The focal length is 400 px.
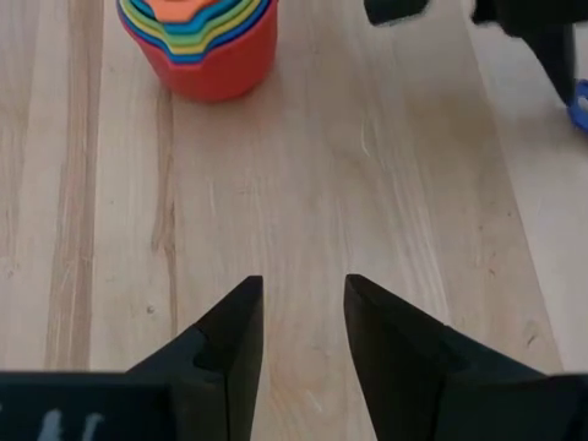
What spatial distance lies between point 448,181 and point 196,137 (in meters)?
0.145

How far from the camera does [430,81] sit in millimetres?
240

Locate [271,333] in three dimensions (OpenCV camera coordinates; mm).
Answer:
(-12, 57, 200)

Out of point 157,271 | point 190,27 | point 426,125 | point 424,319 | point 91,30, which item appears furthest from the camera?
point 91,30

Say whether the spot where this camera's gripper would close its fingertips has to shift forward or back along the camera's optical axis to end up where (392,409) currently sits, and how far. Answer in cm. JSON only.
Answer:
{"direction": "back", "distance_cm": 3.3}

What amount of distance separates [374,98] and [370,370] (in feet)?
0.611

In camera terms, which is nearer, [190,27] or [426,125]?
[190,27]

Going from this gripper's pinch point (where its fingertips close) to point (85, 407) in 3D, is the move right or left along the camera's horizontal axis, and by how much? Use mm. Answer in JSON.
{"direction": "left", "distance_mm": 21}

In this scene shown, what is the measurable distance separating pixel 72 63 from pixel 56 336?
6.83 inches

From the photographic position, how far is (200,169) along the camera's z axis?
0.226m

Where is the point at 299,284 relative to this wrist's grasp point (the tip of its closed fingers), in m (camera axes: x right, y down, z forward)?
(0.001, 0.014, 0.097)

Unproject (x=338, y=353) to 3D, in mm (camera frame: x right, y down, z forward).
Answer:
(22, 66, 197)

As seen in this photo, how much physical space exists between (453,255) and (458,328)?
1.45 inches

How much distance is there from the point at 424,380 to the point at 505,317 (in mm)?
163

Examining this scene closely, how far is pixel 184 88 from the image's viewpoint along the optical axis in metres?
0.220

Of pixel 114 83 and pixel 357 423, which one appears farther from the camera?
pixel 114 83

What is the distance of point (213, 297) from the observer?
0.674 ft

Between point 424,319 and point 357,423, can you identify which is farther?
point 357,423

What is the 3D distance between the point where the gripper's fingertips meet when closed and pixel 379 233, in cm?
11.4

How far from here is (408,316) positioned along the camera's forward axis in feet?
0.261

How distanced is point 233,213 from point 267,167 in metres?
0.033

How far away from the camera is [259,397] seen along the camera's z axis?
191mm

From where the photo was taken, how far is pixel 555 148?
227 mm

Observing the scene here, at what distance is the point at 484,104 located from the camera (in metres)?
0.236

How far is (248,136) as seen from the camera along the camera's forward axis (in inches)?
9.11

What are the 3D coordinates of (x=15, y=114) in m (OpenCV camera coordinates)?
(-0.178, -0.068, 0.238)

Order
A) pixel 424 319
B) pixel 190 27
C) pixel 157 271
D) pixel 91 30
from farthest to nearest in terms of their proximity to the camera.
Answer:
1. pixel 91 30
2. pixel 157 271
3. pixel 190 27
4. pixel 424 319
